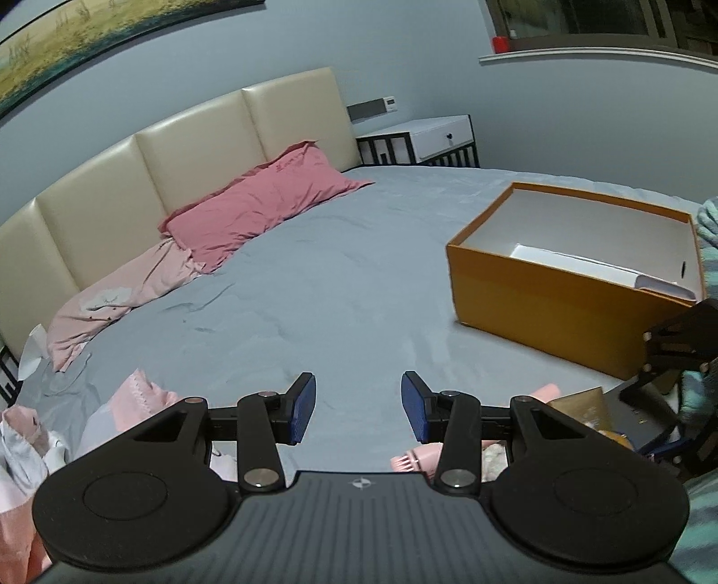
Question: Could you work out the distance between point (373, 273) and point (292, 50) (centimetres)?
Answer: 130.5 centimetres

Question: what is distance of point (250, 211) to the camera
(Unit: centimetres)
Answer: 106.7 centimetres

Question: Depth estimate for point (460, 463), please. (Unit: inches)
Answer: 2.5 inches

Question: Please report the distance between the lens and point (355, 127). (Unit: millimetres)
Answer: 1555 millimetres

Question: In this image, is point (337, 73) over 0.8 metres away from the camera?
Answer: yes

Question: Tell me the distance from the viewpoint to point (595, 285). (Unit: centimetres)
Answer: 25.1 centimetres

